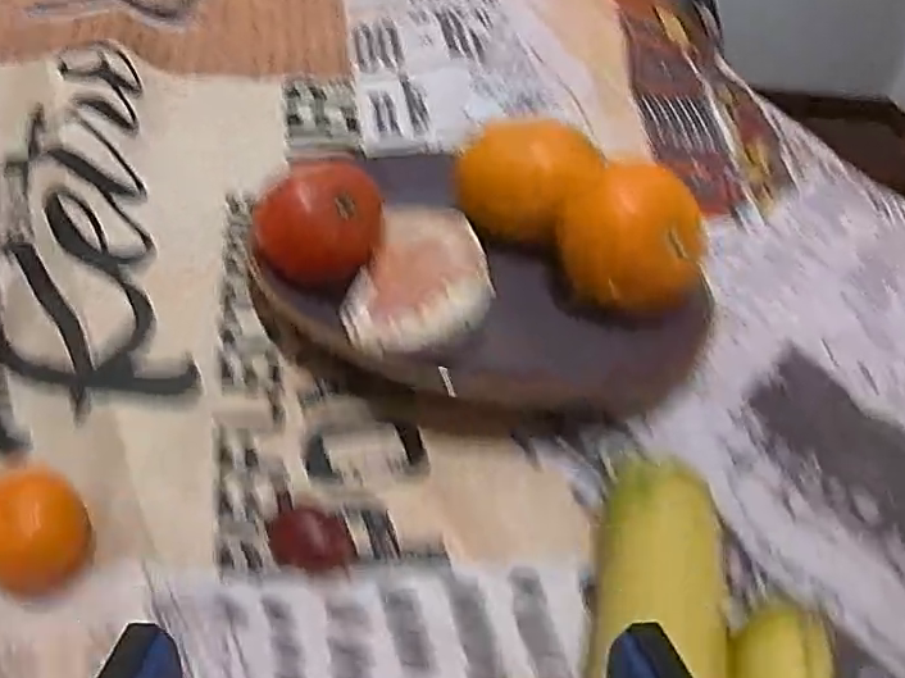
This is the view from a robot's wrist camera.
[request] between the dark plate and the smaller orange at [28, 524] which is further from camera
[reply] the dark plate
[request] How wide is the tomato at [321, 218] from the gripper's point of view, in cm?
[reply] 4.9 cm
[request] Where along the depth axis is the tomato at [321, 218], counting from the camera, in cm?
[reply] 27.1 cm
